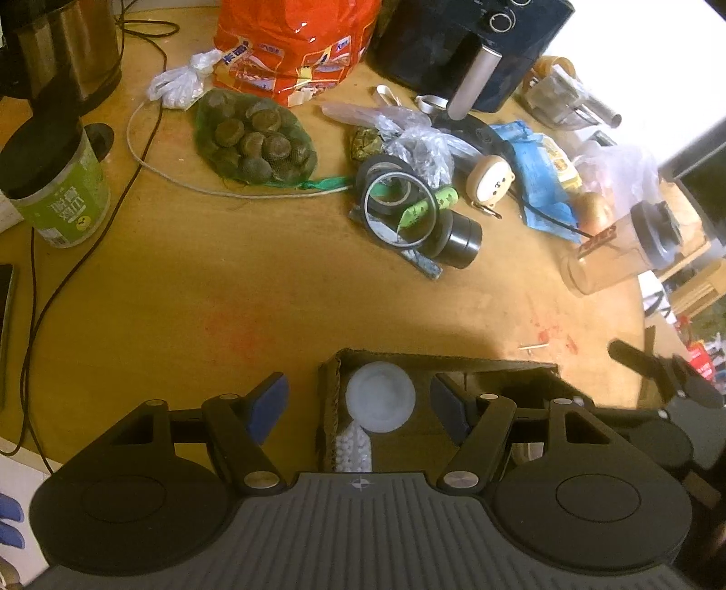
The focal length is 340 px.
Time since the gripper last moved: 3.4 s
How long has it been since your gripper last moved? It has been 3.4 seconds since my gripper last moved.
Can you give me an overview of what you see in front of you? I see a cluttered wooden tabletop with a large bright bag, a dark appliance with a handle, rolls of tape, a net bag of round brown items, cables and a clear bottle with a dark lid. Closer to me is an open box with a few white items inside. My black gripper fills the bottom of the view.
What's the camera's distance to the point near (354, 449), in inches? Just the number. 7.7
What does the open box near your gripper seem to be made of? It seems to be made of cardboard.
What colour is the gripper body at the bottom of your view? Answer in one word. Black
